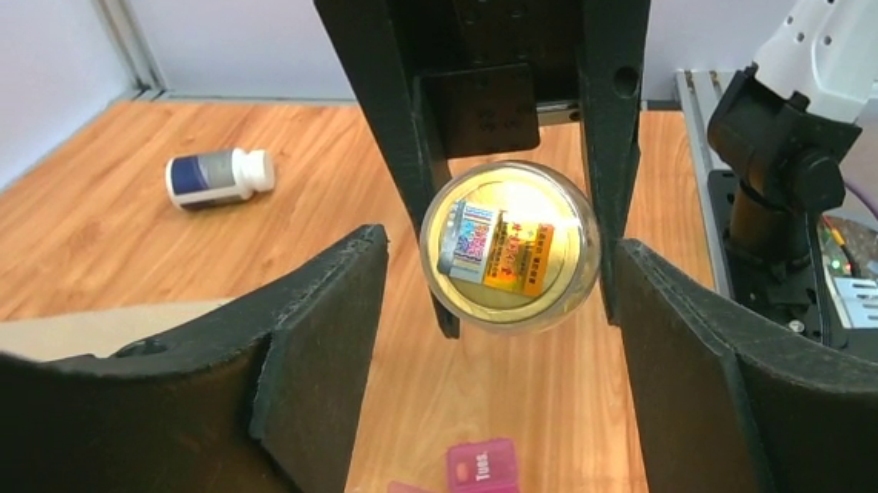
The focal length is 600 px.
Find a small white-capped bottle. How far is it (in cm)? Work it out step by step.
Position in the image: (217, 178)
Opposite edges: (216, 152), (224, 203)
Size in pixels = √((224 - 216)² + (203 - 152)²) = 52 px
Actual size ≈ 4.8 cm
Distance from the camera = focal length · actual size / size in pixels = 600 · 4.8 / 52 = 55.4 cm
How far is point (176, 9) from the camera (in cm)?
78.9
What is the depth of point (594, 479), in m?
0.350
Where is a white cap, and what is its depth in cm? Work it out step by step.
Position in the image: (257, 163)
Opposite edges: (257, 151), (257, 191)
Size in pixels = 191 - 151 = 40 px
Actual size ≈ 3.8 cm
Distance from the camera = focal length · actual size / size in pixels = 600 · 3.8 / 40 = 57.0 cm
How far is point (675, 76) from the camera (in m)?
0.742
